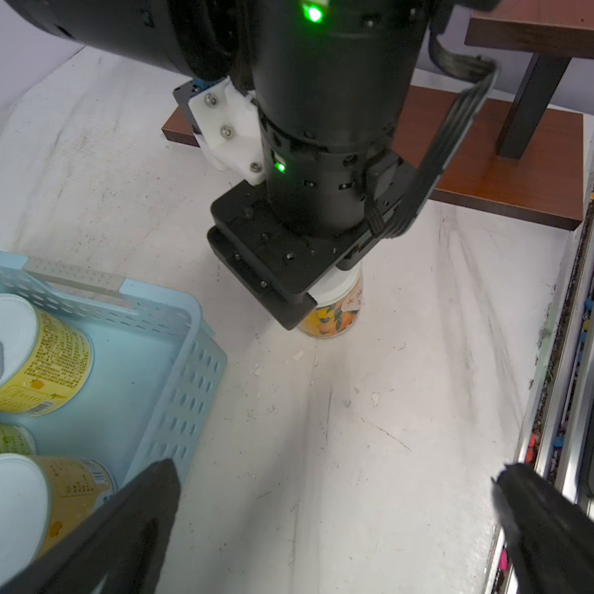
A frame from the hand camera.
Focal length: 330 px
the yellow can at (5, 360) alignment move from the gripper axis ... left by 236mm, down by 57mm
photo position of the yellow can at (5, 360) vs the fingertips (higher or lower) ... higher
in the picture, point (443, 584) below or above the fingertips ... below
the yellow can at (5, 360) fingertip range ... 274mm
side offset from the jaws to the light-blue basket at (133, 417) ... left by 169mm
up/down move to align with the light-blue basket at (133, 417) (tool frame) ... down by 120mm
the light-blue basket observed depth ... 272mm
